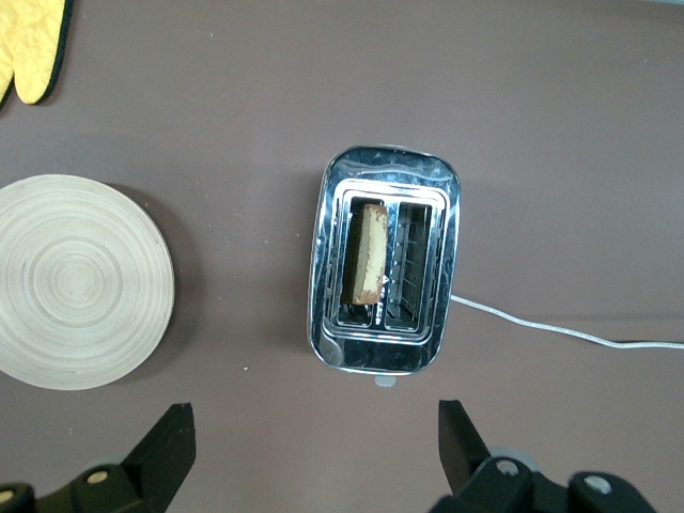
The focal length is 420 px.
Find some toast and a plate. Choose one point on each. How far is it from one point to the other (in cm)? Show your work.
Toast: pixel (369, 253), depth ≈ 39.9 cm
Plate: pixel (80, 280), depth ≈ 59.1 cm
Offset in the image plane ≈ 40.6 cm
Depth offset = 59.1 - 39.9 = 19.2 cm
Distance = √(offset in the image plane² + depth offset²) = √(40.6² + 19.2²) = 44.9 cm
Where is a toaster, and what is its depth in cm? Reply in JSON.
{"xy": [442, 214], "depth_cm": 44.3}
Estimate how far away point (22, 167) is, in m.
0.594
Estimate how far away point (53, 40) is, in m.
0.570
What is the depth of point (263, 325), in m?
0.621
